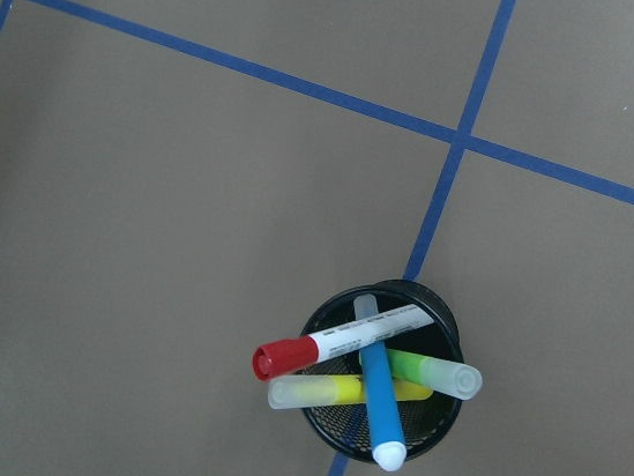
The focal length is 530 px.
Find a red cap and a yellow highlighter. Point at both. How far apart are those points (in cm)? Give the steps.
Red cap: pixel (281, 357), depth ≈ 22.0 cm
Yellow highlighter: pixel (289, 392), depth ≈ 23.8 cm
Gap in the image plane ≈ 2.1 cm
Depth gap = 23.8 − 22.0 = 1.8 cm
Distance = √(gap in the image plane² + depth gap²) = √(2.1² + 1.8²) = 2.8 cm
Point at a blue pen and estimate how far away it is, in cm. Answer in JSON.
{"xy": [386, 430], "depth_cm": 22.2}
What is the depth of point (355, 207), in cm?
35.8
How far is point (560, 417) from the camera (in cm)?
32.8
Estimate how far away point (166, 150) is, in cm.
37.8
